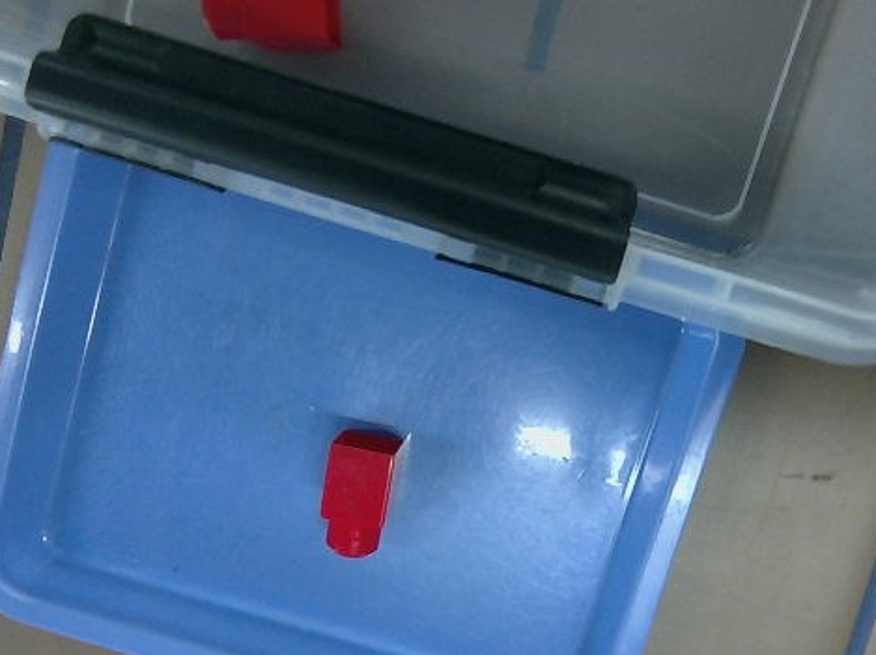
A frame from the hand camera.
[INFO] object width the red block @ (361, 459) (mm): 31
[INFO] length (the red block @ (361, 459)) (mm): 61
